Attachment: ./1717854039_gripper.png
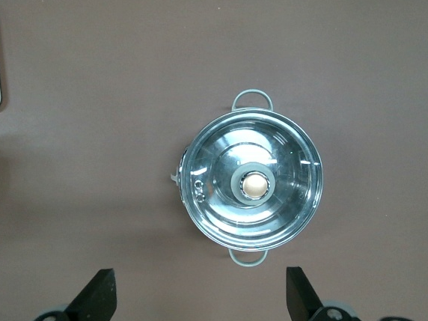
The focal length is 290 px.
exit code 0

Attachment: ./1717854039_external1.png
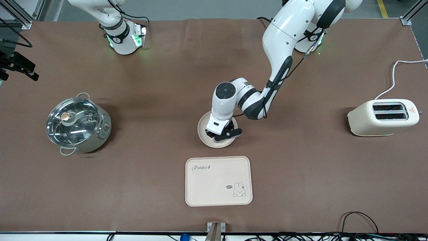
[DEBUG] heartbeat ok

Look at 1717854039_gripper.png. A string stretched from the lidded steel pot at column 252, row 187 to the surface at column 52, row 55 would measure 50.7 centimetres.
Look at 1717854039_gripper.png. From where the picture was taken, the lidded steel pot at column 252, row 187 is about 43.4 centimetres away.
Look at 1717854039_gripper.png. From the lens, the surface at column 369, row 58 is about 60.2 centimetres away.
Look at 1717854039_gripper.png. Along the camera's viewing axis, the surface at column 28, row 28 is 61.4 centimetres out.
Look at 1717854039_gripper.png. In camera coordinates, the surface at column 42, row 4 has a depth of 61.2 centimetres.
